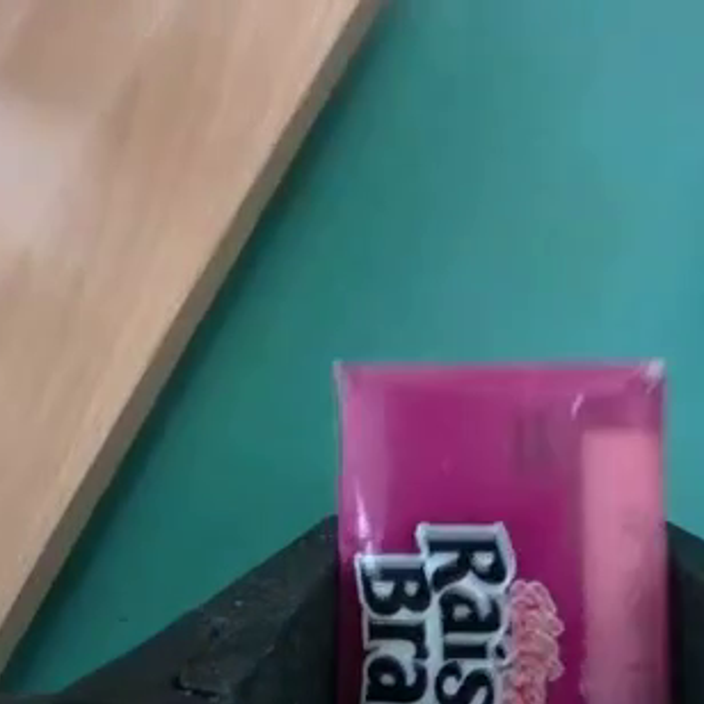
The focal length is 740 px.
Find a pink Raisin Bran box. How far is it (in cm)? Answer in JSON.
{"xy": [504, 675], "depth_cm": 8.4}
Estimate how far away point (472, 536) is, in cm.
8.6
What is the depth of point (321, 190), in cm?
23.2
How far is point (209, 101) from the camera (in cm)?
19.1
